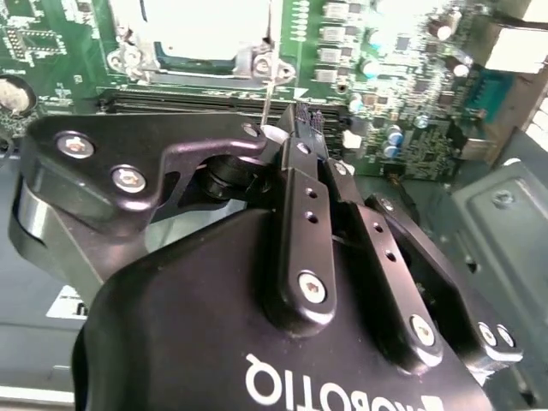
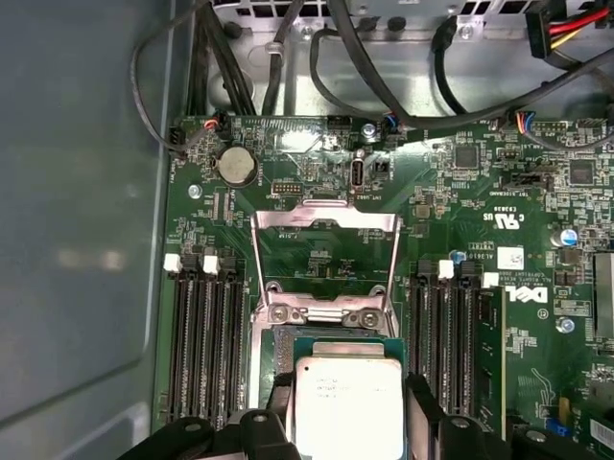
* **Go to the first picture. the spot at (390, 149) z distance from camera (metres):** 0.202
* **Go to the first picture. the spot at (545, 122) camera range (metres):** 0.150
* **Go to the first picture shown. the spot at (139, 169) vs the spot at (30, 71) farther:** spot at (30, 71)
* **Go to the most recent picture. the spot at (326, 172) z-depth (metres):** 0.206
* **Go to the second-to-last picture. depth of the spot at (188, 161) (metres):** 0.099
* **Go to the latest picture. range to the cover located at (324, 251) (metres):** 0.202
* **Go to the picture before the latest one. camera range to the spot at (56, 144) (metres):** 0.071
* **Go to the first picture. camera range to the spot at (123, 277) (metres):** 0.062
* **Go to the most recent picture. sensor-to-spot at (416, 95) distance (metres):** 0.219
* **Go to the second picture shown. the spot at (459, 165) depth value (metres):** 0.200
